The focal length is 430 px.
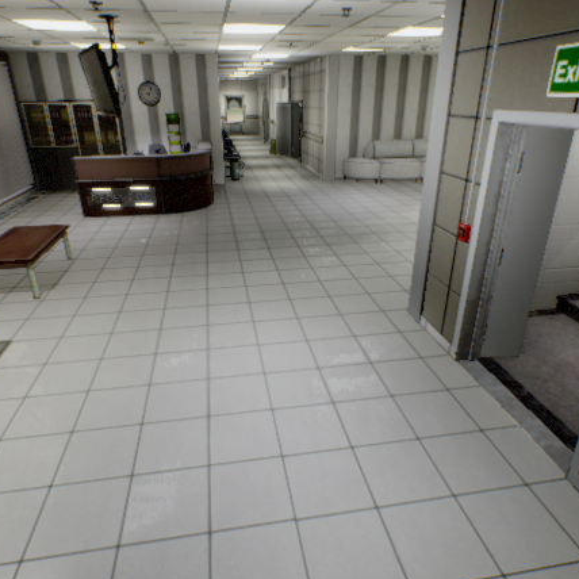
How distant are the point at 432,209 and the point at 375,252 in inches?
105

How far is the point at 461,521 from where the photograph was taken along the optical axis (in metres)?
2.54

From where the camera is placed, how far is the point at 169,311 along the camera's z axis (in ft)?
16.5

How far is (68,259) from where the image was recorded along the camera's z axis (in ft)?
21.7

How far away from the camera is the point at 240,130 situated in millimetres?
28704

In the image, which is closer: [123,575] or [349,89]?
[123,575]

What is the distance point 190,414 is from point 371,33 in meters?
7.27

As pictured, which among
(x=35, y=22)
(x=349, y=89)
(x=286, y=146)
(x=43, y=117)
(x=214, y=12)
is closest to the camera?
(x=214, y=12)

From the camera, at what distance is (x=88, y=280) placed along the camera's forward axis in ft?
19.3

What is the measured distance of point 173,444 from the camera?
309cm

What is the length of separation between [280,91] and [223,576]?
793 inches

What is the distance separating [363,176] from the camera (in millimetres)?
12304

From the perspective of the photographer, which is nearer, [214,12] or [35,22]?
[214,12]

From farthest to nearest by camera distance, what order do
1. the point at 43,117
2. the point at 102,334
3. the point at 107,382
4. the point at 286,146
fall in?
the point at 286,146, the point at 43,117, the point at 102,334, the point at 107,382

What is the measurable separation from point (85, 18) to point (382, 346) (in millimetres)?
5997

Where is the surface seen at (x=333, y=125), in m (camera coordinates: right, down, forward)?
(1.24, -4.66, 12.30)

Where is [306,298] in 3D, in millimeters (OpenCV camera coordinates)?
(208, 108, 5354)

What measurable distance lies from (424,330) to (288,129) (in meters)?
14.5

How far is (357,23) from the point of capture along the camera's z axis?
261 inches

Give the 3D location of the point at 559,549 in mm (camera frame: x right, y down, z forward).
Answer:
(1476, 1425, 2379)

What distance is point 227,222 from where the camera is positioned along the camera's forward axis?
861 cm

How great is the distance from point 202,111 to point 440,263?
30.9 feet

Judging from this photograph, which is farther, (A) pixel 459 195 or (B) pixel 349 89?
(B) pixel 349 89
